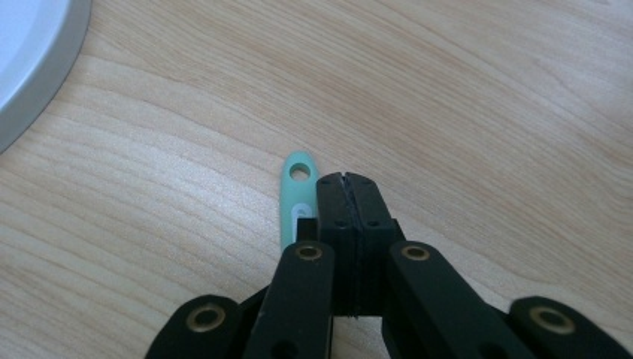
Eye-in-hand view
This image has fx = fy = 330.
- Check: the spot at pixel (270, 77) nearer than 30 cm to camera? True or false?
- True
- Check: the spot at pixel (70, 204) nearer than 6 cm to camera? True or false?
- False
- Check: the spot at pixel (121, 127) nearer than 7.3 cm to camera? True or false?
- False
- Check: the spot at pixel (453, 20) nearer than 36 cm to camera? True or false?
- True
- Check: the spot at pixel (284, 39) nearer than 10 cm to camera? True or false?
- False
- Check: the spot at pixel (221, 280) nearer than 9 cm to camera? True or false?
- False
